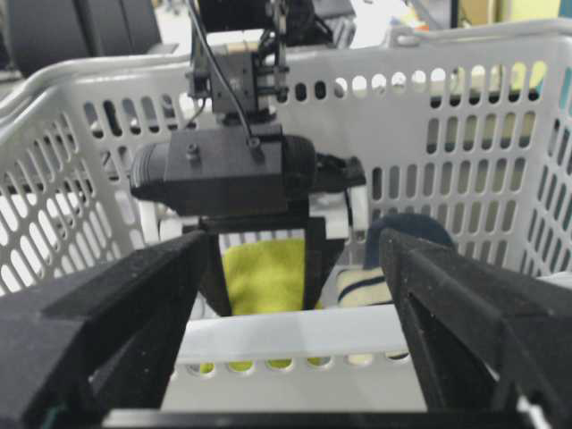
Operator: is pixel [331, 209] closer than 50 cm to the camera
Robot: Yep
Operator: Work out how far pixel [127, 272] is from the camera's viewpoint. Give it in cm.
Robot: Approximately 11.3 cm
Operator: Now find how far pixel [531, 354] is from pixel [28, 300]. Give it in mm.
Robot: Approximately 78 mm
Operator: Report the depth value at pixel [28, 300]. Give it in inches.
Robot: Approximately 3.7 in
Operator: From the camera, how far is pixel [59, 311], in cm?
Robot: Approximately 9.0 cm
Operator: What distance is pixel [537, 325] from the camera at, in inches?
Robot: Approximately 3.3 in
